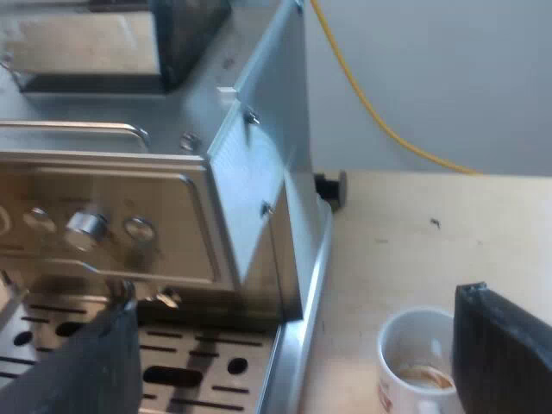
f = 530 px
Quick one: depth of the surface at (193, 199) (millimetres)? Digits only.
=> 268
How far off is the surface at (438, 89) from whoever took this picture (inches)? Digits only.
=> 43
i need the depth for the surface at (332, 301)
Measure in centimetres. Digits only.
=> 58
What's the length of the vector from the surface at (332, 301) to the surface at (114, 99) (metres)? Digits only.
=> 0.36
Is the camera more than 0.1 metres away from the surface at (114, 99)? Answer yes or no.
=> Yes.
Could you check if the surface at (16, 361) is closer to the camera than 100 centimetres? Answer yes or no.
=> Yes.
